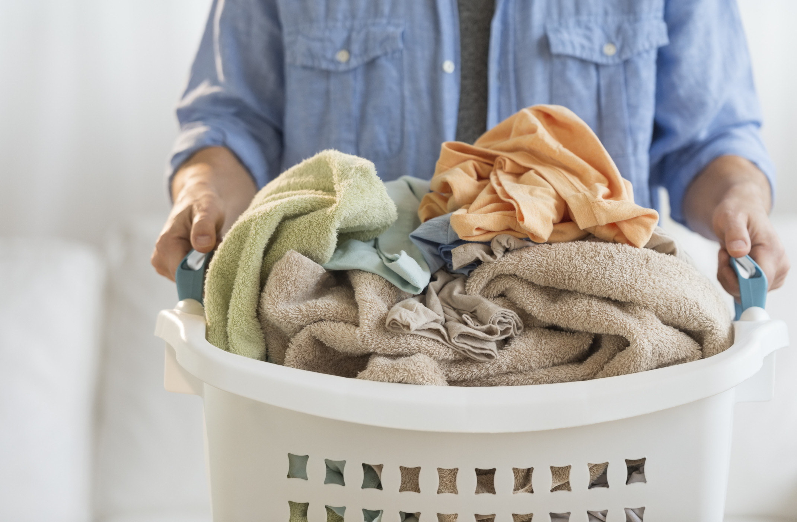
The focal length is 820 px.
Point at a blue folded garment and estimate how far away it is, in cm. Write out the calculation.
Location: (440, 245)
Edge pixels: (421, 224), (468, 275)
Apparent size = √((468 − 421)² + (275 − 224)²) = 69 px
True size ≈ 6.2 cm
Distance = focal length × true size ÷ apparent size = 820 × 6.2 ÷ 69 = 73.7 cm
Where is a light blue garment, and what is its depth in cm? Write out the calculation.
Location: (391, 243)
Edge pixels: (377, 274), (421, 179)
Apparent size = √((421 − 377)² + (274 − 179)²) = 105 px
True size ≈ 9.1 cm
Distance = focal length × true size ÷ apparent size = 820 × 9.1 ÷ 105 = 71.1 cm
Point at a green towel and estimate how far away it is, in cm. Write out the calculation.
Location: (283, 229)
Edge pixels: (206, 321), (367, 160)
Apparent size = √((367 − 206)² + (321 − 160)²) = 228 px
True size ≈ 18.9 cm
Distance = focal length × true size ÷ apparent size = 820 × 18.9 ÷ 228 = 68.0 cm
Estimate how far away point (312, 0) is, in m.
1.090
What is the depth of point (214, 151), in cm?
106.5
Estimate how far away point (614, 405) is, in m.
0.574
